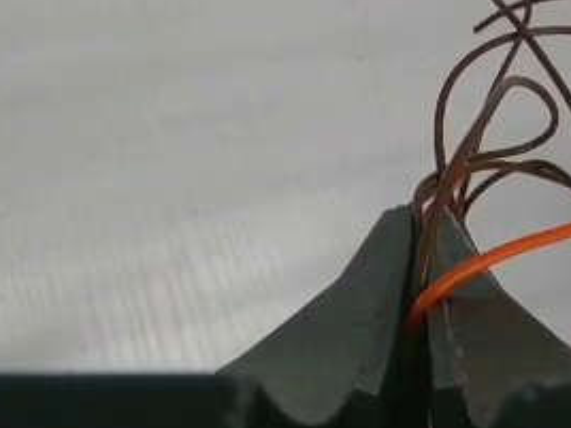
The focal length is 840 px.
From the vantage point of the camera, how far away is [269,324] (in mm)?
325

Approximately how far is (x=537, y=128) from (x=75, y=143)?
0.21m

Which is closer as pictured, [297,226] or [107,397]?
[107,397]

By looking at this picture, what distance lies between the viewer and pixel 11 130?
0.990 ft

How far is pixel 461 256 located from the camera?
4.58 inches

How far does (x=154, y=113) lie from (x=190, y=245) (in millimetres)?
51

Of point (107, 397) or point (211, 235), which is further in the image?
point (211, 235)

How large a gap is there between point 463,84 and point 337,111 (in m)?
0.07

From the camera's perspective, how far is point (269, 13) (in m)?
0.35

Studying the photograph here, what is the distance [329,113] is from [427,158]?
0.164 feet

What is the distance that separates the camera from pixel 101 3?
0.32 meters

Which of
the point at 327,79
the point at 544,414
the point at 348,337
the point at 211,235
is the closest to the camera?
the point at 544,414

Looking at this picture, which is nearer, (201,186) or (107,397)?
(107,397)

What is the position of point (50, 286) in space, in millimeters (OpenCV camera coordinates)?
(-77, 23, 298)

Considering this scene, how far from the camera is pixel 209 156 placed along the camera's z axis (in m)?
0.33

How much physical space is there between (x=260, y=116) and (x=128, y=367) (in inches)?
4.20

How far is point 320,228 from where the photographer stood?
1.118 ft

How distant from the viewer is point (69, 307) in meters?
0.30

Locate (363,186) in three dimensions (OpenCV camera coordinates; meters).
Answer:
(0.033, -0.012, 0.351)

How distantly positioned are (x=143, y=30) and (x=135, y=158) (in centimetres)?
5.0

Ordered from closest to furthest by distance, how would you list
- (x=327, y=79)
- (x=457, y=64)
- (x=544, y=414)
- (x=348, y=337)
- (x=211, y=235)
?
(x=544, y=414)
(x=348, y=337)
(x=211, y=235)
(x=327, y=79)
(x=457, y=64)

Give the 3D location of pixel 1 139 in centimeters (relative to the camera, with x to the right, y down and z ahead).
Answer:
(-9.5, -2.6, 30.0)

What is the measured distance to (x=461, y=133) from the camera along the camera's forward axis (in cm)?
37.6
